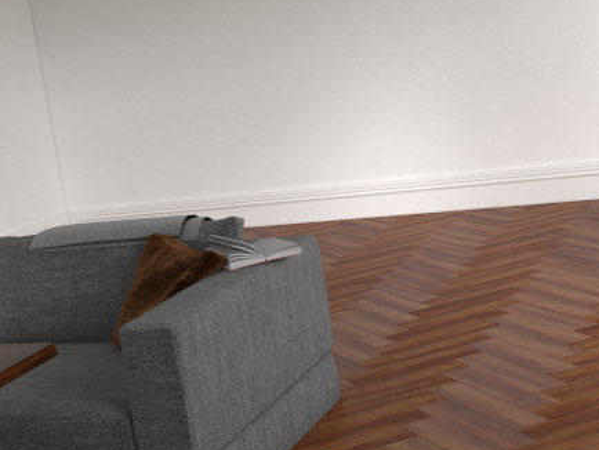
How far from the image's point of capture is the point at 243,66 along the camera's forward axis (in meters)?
8.69

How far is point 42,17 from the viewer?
9189 millimetres

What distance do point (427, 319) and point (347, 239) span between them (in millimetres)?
2224

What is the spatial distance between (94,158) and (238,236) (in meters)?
4.98

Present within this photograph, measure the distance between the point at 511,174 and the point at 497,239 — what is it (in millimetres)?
1032

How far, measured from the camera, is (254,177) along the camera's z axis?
29.0 ft

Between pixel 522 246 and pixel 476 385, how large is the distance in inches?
93.7

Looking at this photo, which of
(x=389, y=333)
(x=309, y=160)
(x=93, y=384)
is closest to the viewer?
(x=93, y=384)

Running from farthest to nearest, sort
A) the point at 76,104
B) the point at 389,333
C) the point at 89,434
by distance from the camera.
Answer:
the point at 76,104 > the point at 389,333 > the point at 89,434

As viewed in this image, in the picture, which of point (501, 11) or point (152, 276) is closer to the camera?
point (152, 276)

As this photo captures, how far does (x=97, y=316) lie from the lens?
4.63 m

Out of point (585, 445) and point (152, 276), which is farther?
point (152, 276)

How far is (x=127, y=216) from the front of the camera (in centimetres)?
926

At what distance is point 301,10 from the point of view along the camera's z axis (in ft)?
27.7

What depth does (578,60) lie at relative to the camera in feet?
25.9

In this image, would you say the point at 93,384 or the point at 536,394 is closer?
the point at 93,384

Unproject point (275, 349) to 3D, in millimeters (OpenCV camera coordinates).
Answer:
(-85, 429, 4244)

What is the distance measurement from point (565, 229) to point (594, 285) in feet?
4.41

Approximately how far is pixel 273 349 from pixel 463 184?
14.0 ft

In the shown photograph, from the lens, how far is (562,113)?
7997mm

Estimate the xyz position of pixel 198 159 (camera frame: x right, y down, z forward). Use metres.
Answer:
(-0.74, -0.48, 8.98)

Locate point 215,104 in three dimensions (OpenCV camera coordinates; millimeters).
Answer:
(-602, -873, 8827)

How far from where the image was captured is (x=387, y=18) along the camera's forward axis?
27.1 ft
